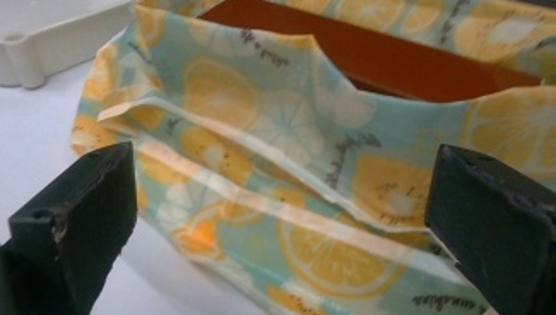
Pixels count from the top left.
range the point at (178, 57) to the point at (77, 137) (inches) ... 3
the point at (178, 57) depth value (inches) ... 7
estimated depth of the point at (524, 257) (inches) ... 3
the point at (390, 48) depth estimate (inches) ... 8
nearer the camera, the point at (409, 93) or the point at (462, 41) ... point at (409, 93)
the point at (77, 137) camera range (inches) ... 8
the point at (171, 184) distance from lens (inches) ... 7
